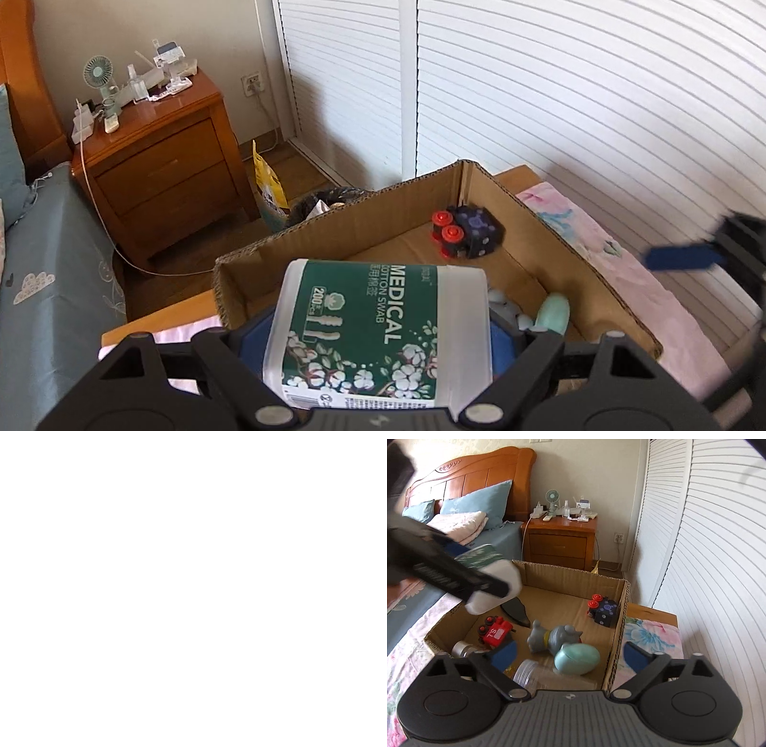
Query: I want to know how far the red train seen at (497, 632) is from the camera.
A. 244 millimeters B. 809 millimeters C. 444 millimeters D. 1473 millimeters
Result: A
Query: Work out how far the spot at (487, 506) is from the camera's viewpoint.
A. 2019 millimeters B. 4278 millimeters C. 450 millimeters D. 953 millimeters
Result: D
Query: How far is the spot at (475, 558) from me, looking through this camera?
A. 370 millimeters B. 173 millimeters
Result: B
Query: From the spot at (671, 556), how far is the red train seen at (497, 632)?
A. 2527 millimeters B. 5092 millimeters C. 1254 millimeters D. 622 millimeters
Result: D
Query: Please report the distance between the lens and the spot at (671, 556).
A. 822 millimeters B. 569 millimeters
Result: B
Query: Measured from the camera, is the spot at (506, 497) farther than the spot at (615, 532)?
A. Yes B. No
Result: B
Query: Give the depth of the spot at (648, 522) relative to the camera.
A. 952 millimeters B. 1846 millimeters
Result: A
